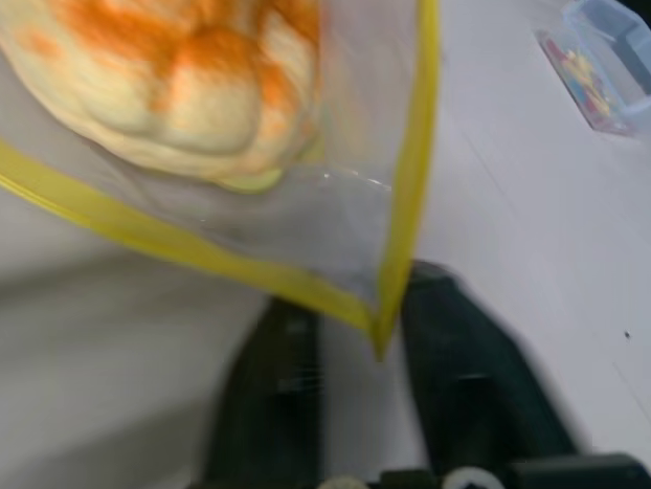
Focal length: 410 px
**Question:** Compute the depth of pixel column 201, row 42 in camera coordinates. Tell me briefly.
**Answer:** 0.075 m.

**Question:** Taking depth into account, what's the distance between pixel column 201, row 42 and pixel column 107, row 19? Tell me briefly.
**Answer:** 0.016 m

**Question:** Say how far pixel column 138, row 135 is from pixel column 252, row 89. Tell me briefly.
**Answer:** About 0.024 m apart.

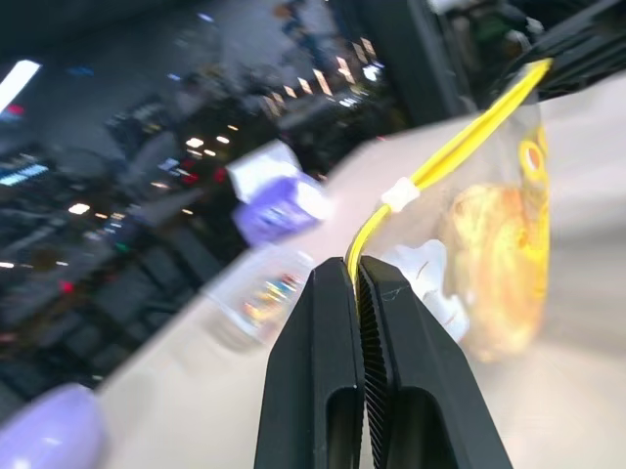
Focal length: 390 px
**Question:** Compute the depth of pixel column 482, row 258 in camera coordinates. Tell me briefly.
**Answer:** 0.163 m.

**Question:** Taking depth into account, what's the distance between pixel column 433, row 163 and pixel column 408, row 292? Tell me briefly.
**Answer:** 0.064 m

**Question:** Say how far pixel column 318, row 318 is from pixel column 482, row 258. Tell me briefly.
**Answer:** About 0.117 m apart.

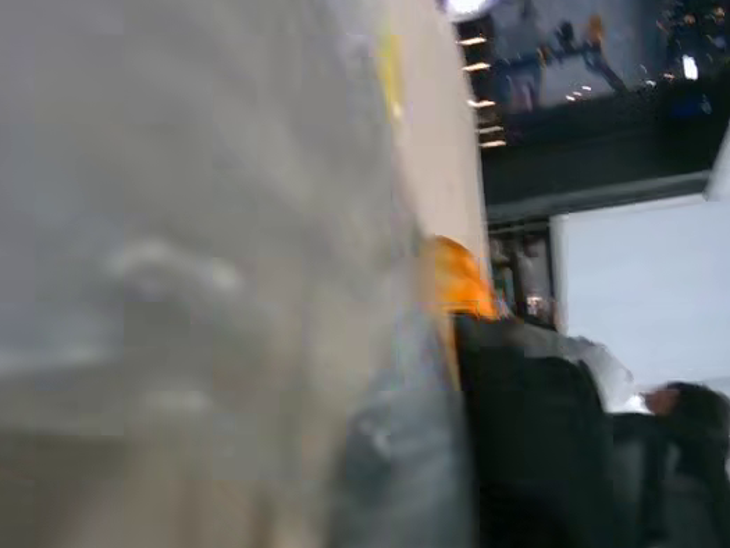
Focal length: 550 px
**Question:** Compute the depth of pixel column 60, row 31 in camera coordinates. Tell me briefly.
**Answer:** 0.144 m.

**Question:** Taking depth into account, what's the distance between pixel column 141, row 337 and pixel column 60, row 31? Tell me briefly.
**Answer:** 0.082 m

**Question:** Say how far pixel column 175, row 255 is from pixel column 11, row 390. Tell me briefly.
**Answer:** About 0.043 m apart.

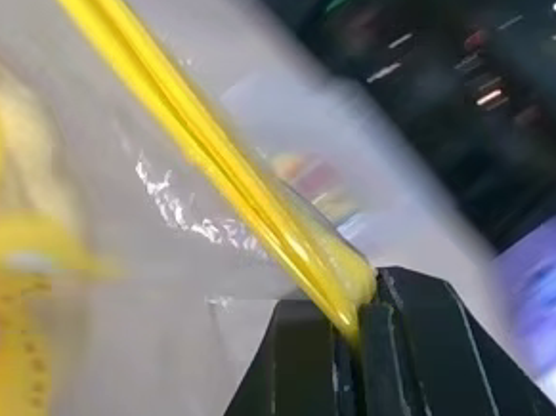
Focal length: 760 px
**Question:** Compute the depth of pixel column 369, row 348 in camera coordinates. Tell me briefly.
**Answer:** 0.075 m.

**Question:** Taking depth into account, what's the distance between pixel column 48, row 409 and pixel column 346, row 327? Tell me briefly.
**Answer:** 0.082 m

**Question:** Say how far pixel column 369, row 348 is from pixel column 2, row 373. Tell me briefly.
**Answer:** About 0.087 m apart.

